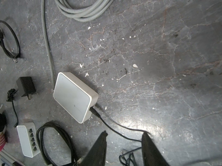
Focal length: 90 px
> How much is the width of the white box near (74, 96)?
I'd say 2.9in.
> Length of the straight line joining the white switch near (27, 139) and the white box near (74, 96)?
I'd say 11.3in.
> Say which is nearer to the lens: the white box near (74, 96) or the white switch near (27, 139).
The nearer one is the white box.
